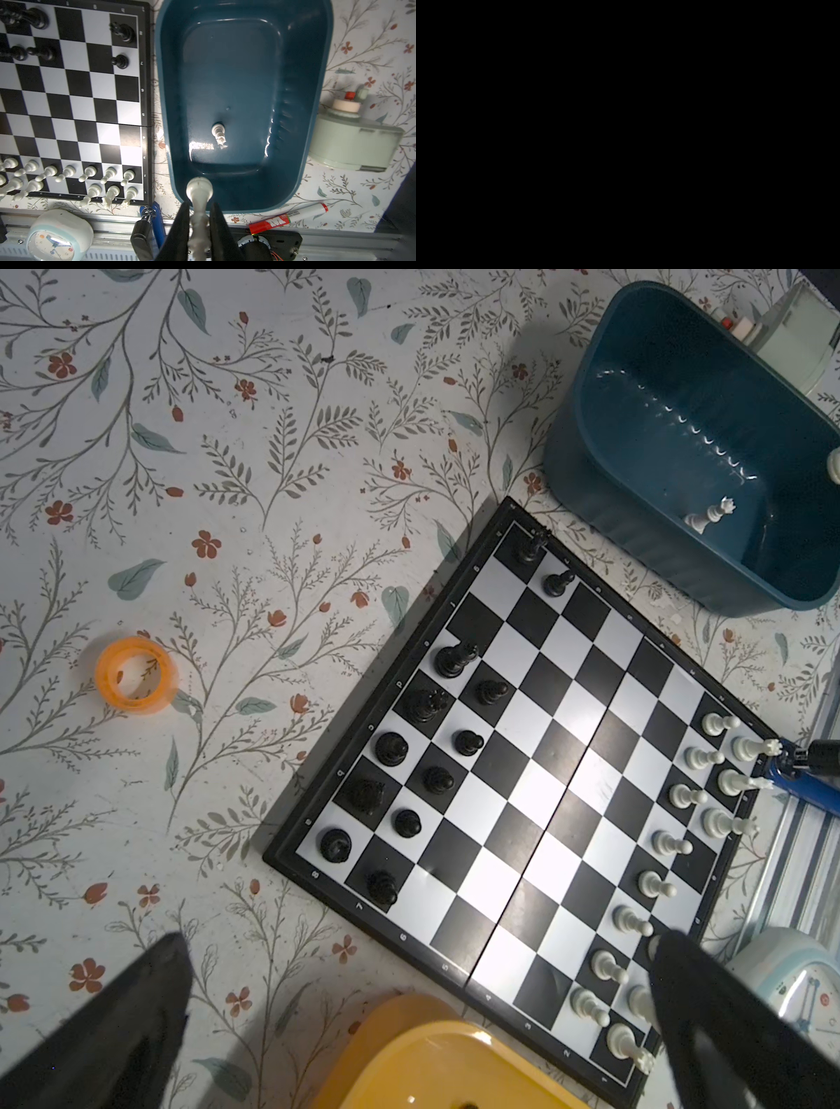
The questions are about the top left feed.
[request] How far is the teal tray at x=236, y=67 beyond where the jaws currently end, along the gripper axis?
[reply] 0.150 m
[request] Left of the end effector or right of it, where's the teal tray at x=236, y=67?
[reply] right
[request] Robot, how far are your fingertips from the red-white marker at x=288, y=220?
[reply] 0.265 m
